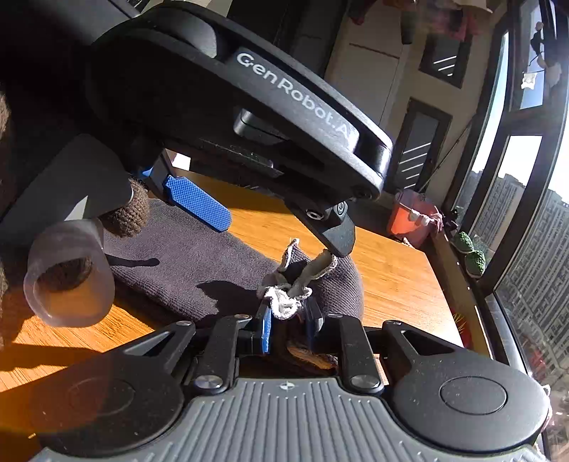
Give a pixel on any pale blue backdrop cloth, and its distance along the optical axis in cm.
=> Not in frame
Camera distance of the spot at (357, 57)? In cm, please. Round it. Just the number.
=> 200
